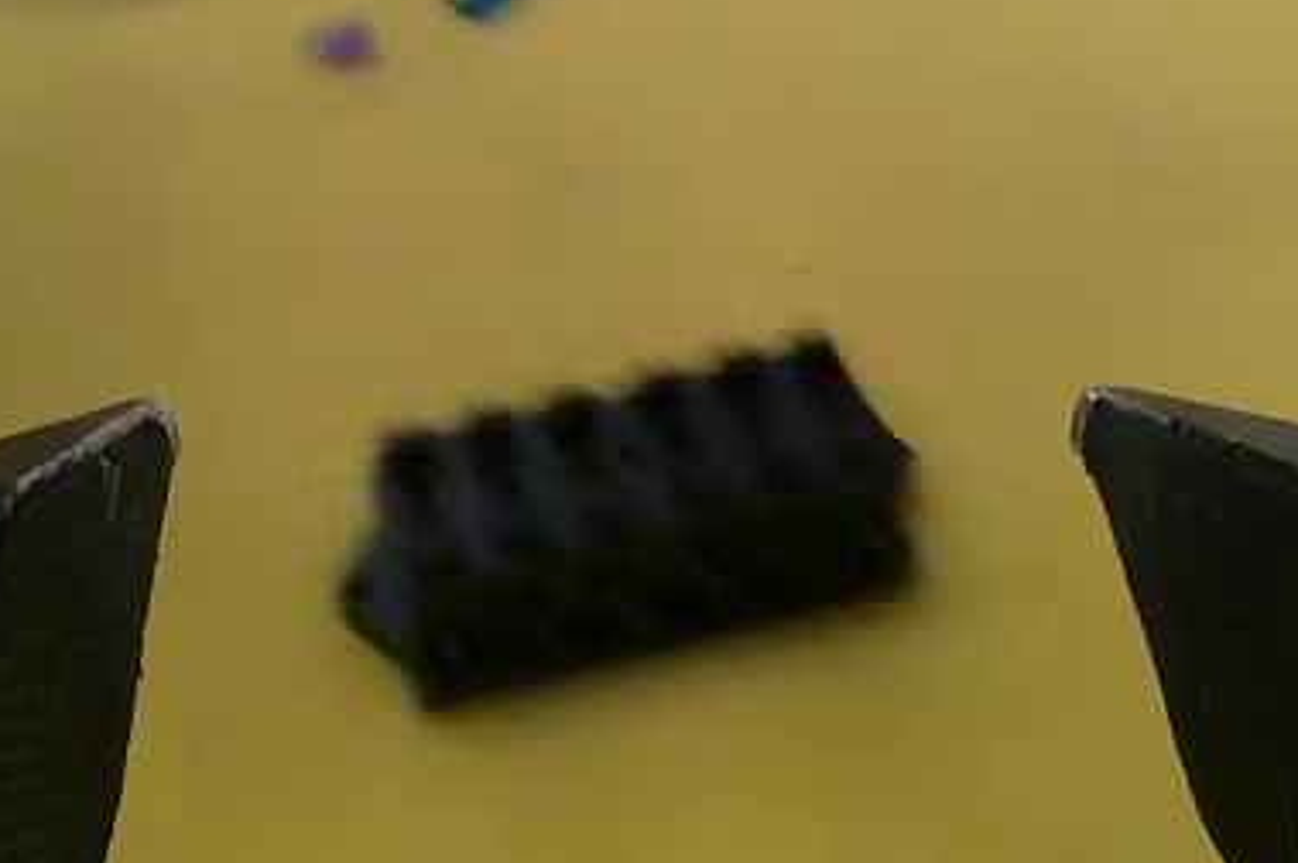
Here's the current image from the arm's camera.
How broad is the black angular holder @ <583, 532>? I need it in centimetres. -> approximately 4.8 centimetres
